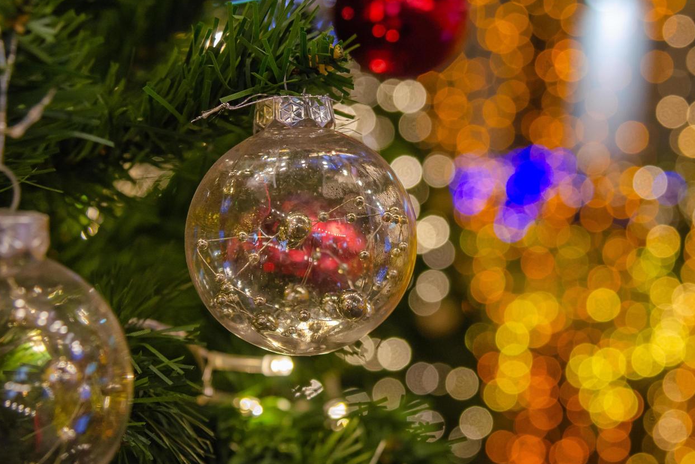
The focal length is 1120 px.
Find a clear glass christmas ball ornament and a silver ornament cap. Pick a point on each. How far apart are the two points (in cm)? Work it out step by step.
Clear glass christmas ball ornament: at (299, 233), depth ≈ 37.3 cm
Silver ornament cap: at (295, 111), depth ≈ 40.3 cm
Difference in the image plane ≈ 4.3 cm
Depth difference = 40.3 − 37.3 = 3.0 cm
Total distance = √(difference in the image plane² + depth difference²) = √(4.3² + 3.0²) = 5.2 cm
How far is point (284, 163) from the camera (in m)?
0.377
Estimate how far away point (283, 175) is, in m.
0.376
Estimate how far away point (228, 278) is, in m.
0.379
